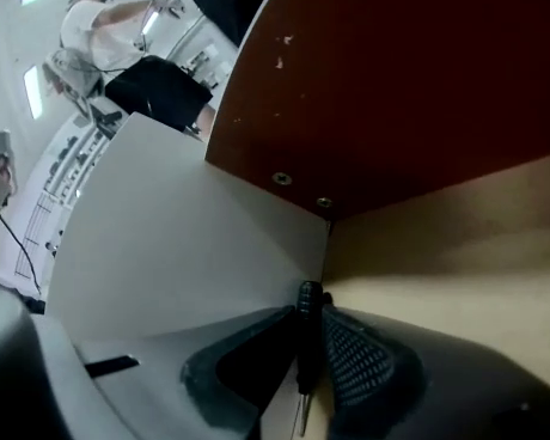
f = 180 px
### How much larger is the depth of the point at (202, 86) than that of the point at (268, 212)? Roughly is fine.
Close to 25 inches.

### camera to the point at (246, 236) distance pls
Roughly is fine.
I'd say 4 inches.

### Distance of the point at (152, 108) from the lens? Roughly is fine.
Somewhere near 28 inches.

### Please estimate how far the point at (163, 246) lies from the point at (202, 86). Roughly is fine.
The distance is about 39 inches.

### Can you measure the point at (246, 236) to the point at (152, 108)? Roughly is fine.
Close to 38 inches.

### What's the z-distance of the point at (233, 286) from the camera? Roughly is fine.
Around 4 inches.

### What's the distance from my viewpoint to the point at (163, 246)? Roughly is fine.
Maybe 3 inches.

